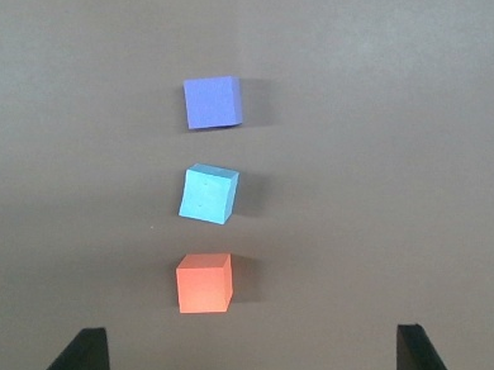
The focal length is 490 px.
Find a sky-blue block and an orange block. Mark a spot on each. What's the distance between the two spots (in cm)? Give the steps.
Sky-blue block: pixel (210, 186), depth: about 61.9 cm
Orange block: pixel (202, 274), depth: about 63.5 cm
Gap in the image plane: about 11.5 cm
Depth gap = 63.5 - 61.9 = 1.6 cm
Total distance = sqrt(gap in the image plane^2 + depth gap^2) = sqrt(11.5^2 + 1.6^2) = 11.6 cm
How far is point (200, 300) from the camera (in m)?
0.64
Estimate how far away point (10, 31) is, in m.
0.67
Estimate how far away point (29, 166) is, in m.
0.69
